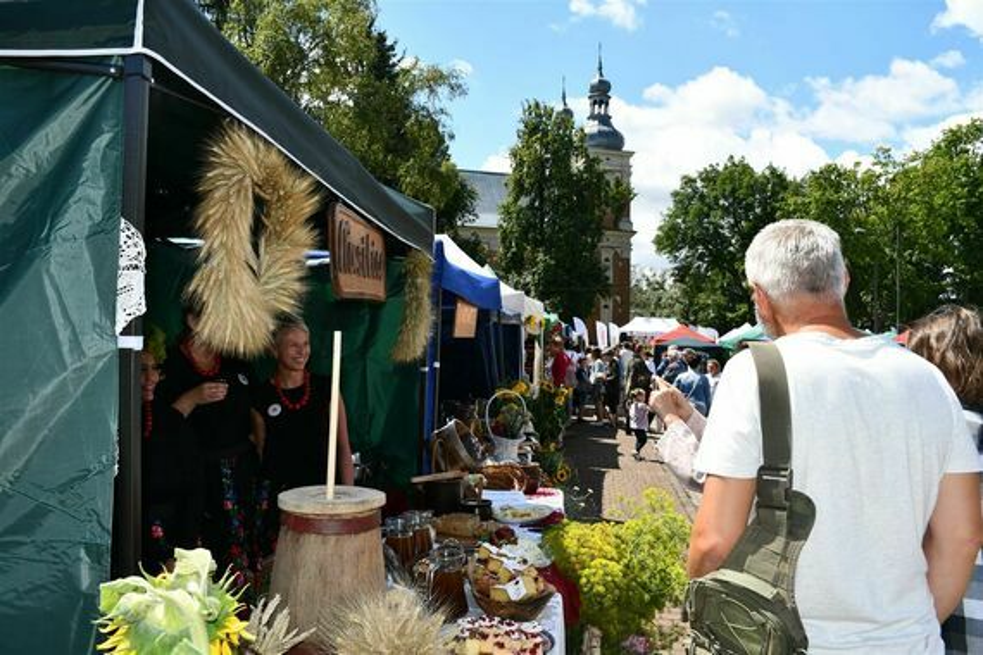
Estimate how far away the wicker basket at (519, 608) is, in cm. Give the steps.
Endpoints: (475, 602), (555, 592)
Actual span ≈ 27.2 cm
Span in pixels = √((555 − 475)² + (602 − 592)²) = 81 px
Focal length ≈ 730 px
Depth = focal length × actual span ÷ span in pixels = 730 × 27.2 ÷ 81 = 245.1 cm
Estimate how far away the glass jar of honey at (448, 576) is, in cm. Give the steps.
Endpoints: (447, 542), (449, 618)
Actual span ≈ 26.1 cm
Span in pixels = √((449 − 447)² + (618 − 542)²) = 76 px
Depth = focal length × actual span ÷ span in pixels = 730 × 26.1 ÷ 76 = 250.7 cm
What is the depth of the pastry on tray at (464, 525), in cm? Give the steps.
Endpoints: (434, 519), (494, 530)
Actual span ≈ 27.8 cm
Span in pixels = √((494 − 434)² + (530 − 519)²) = 61 px
Depth = focal length × actual span ÷ span in pixels = 730 × 27.8 ÷ 61 = 332.7 cm
